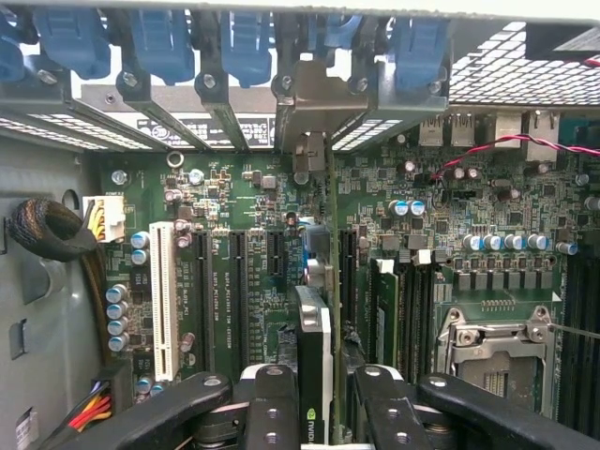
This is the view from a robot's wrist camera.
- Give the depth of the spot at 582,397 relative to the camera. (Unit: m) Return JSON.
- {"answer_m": 0.232}
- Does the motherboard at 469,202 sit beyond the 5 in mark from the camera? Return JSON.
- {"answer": true}
